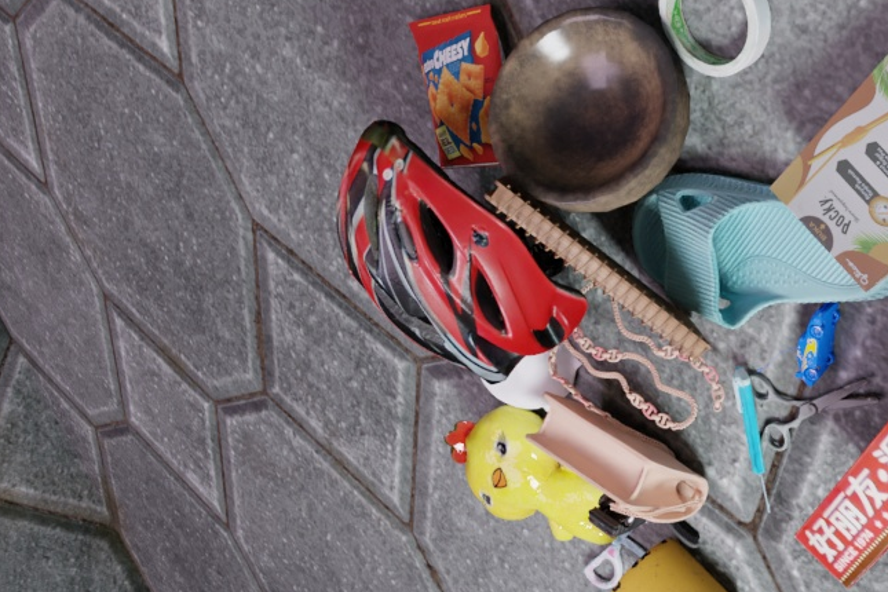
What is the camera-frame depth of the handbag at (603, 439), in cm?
119.1
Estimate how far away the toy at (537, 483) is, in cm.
133.2
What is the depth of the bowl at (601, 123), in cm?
99.9
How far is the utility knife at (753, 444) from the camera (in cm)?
111.4
